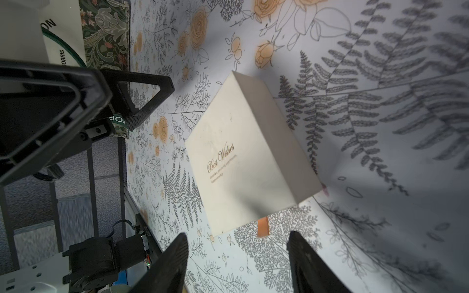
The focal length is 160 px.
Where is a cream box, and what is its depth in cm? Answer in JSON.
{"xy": [254, 175], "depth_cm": 10.3}
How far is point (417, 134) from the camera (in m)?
0.076
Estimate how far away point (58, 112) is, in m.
0.091
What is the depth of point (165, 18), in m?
0.265
